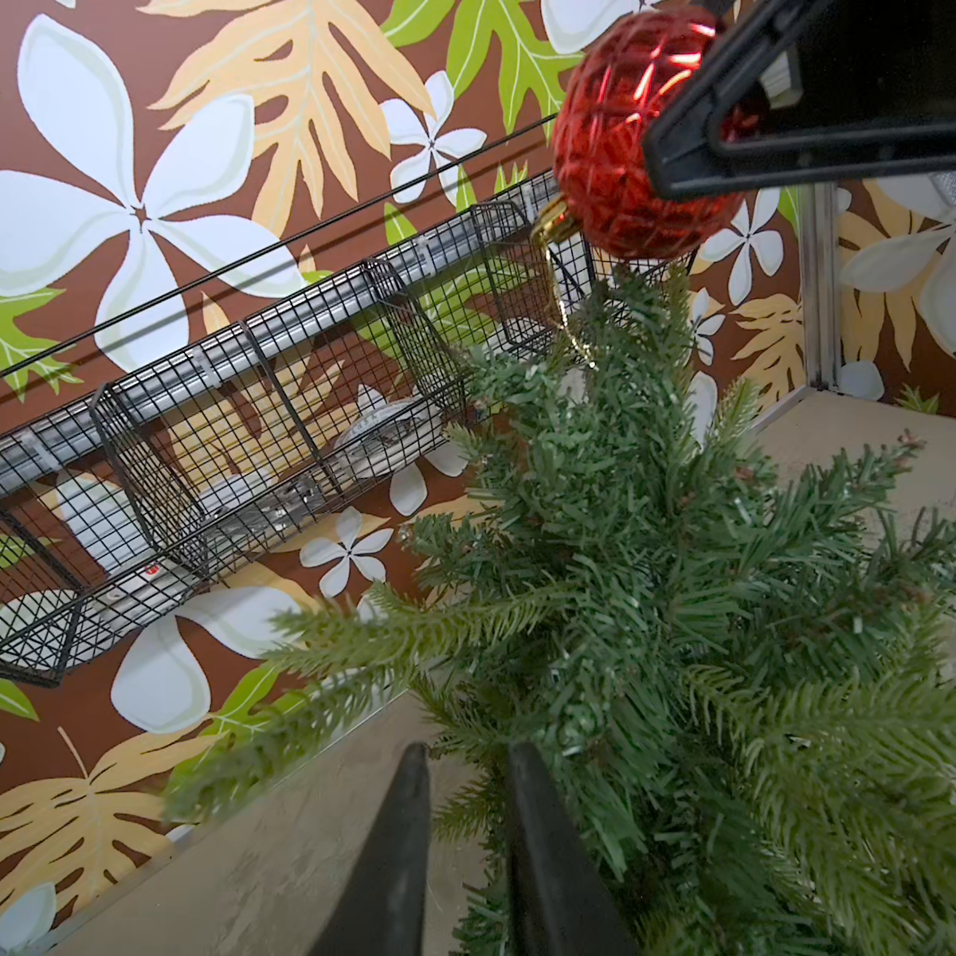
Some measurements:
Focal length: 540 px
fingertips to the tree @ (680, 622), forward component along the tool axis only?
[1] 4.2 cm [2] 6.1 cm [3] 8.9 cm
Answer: [3] 8.9 cm
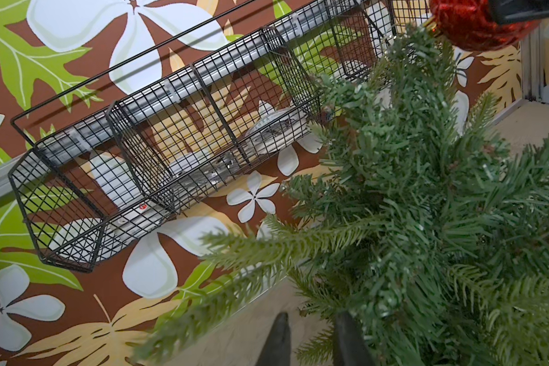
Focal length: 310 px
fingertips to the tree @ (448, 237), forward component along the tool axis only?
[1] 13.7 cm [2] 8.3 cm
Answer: [2] 8.3 cm
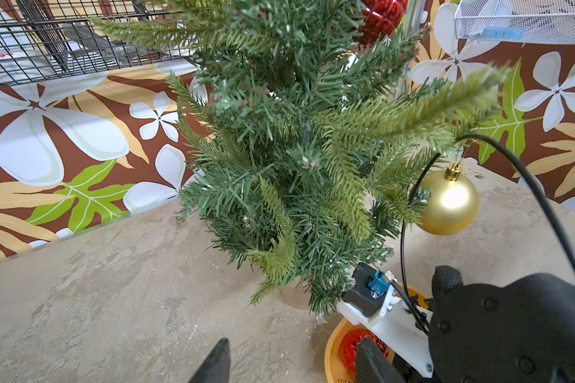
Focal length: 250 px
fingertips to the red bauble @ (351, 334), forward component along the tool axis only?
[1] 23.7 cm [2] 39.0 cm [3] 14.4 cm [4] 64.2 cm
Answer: [3] 14.4 cm
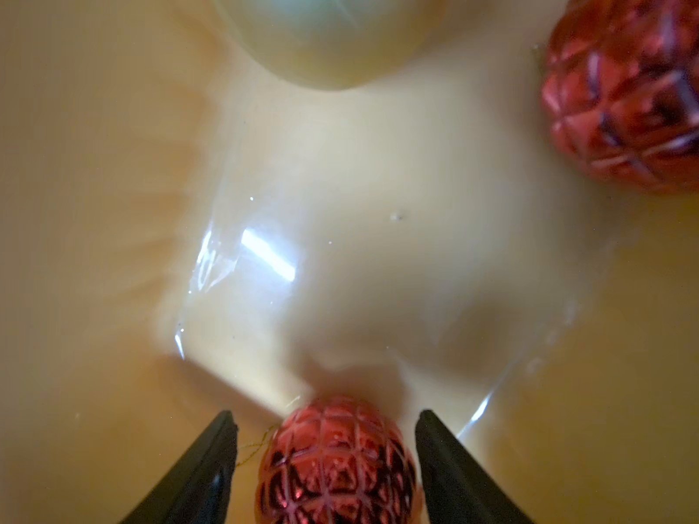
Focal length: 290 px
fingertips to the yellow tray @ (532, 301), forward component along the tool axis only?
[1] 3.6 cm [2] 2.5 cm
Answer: [2] 2.5 cm
